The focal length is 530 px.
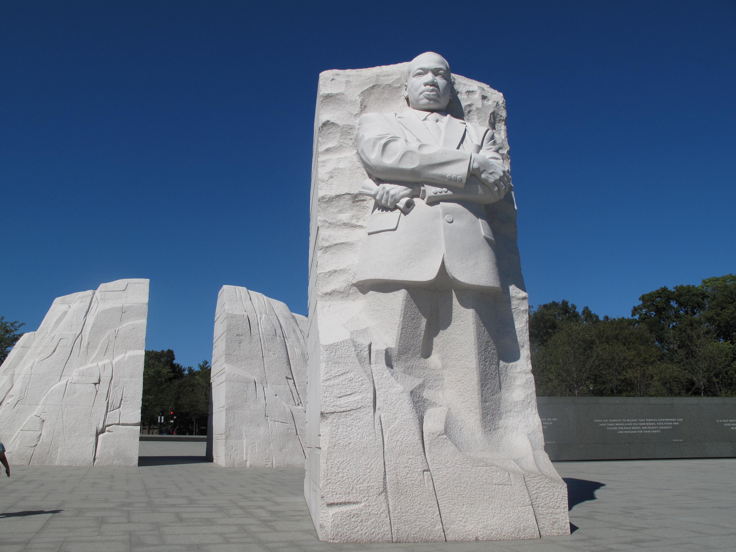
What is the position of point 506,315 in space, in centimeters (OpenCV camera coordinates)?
(113, 32, 436)

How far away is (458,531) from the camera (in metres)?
3.42

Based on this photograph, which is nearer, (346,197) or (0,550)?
(0,550)

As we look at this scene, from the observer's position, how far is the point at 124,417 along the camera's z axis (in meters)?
9.07

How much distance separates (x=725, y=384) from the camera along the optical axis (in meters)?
22.0

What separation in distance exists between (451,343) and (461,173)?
1284 mm

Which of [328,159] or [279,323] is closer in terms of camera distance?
[328,159]

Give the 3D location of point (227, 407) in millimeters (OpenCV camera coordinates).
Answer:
(-2465, 2310, 9319)

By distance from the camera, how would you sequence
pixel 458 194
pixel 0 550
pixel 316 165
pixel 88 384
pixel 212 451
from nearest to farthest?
pixel 0 550 → pixel 458 194 → pixel 316 165 → pixel 88 384 → pixel 212 451

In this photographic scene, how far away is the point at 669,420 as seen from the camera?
11435 mm

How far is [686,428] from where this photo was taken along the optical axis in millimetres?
11492

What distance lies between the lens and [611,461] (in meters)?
10.6

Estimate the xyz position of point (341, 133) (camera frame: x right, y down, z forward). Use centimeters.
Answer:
(-24, -125, 466)

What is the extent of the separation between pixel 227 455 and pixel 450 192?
6907 mm

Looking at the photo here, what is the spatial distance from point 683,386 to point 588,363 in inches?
156

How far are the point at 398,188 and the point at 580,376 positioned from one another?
23.9m

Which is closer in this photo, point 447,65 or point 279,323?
point 447,65

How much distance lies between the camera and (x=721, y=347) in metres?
23.6

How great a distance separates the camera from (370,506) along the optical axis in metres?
3.38

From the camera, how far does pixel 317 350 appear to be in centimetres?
399

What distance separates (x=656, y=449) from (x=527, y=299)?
889 cm

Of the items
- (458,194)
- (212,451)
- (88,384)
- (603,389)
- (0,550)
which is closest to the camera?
(0,550)

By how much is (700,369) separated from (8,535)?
2441cm
